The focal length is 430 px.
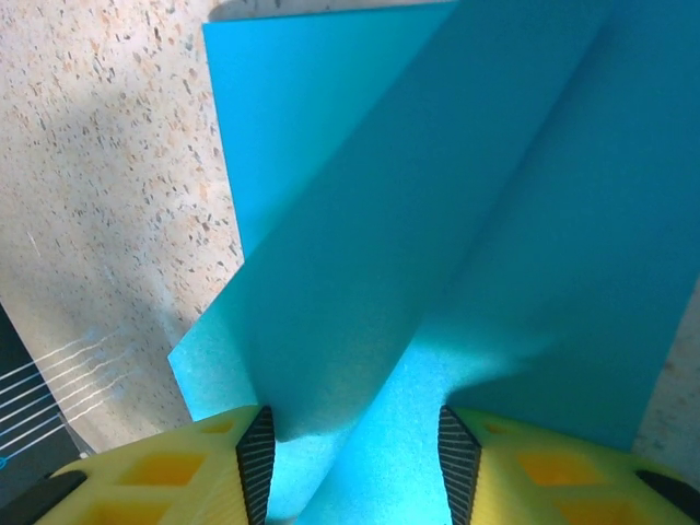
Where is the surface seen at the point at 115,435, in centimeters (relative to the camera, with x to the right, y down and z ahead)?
(-21.9, 15.6, 39.2)

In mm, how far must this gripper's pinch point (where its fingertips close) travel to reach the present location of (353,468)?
37

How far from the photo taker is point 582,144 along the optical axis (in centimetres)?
5.5

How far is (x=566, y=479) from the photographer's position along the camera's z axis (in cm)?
6.4

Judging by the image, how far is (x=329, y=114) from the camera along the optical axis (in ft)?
0.25

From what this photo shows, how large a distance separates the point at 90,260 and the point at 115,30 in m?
0.14

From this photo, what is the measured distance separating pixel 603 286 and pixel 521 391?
0.03 metres

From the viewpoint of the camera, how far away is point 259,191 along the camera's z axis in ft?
0.33

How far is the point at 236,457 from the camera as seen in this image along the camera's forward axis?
0.07 metres

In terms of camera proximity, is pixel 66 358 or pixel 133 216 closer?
pixel 133 216

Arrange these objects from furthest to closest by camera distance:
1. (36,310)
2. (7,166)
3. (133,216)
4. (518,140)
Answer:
1. (36,310)
2. (7,166)
3. (133,216)
4. (518,140)

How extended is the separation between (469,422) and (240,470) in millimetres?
41

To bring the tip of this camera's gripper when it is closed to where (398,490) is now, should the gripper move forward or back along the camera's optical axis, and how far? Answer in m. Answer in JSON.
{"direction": "forward", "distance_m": 0.021}

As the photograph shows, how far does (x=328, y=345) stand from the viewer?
3.63 inches

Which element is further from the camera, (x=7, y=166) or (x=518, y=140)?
(x=7, y=166)

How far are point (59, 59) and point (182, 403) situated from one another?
0.15 meters

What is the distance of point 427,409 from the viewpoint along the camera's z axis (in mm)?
94

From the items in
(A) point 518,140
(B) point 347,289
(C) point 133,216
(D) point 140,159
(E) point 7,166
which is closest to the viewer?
(A) point 518,140

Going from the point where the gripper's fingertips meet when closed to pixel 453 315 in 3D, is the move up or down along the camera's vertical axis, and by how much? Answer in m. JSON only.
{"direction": "up", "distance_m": 0.026}

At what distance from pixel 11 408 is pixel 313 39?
0.71m

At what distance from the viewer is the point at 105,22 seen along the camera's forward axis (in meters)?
0.12

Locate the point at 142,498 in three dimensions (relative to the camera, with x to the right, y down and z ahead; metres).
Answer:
(-0.028, 0.031, 0.058)

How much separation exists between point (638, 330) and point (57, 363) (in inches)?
20.64

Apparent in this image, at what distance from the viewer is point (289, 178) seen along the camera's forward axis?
0.09 metres

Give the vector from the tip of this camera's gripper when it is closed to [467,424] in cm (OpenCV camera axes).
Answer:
(2.0, -0.6, -1.6)

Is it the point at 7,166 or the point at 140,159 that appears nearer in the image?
the point at 140,159

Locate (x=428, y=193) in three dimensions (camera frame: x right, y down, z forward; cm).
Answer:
(1.3, -1.2, 7.1)
